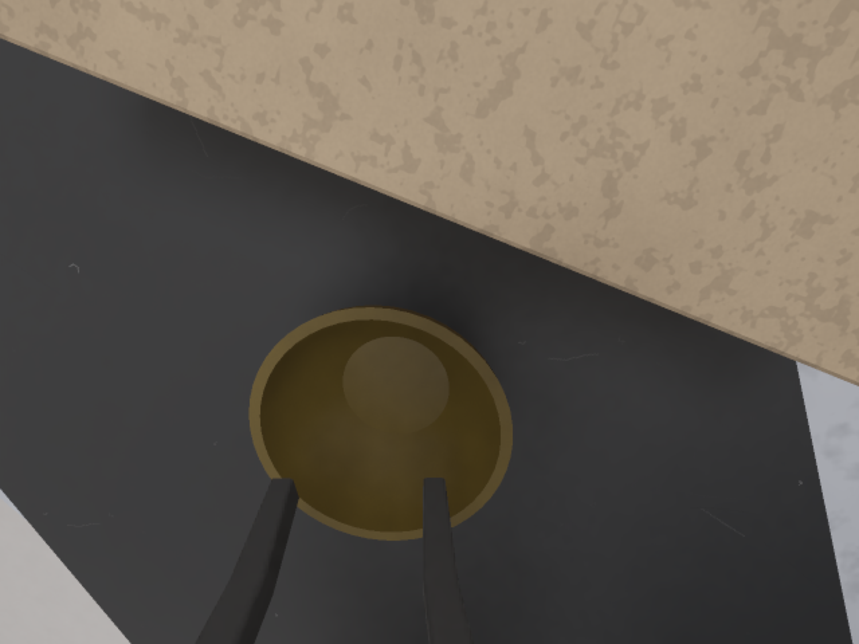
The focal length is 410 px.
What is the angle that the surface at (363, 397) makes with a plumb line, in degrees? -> Roughly 90 deg
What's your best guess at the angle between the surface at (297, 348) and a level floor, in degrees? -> Roughly 72 deg
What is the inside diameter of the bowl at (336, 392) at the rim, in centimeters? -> Roughly 8.4 cm
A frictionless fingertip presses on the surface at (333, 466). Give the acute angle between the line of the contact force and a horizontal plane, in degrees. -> Roughly 28 deg
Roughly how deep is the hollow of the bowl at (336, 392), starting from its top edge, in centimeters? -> Roughly 3.7 cm
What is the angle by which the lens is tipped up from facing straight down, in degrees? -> Roughly 19 deg
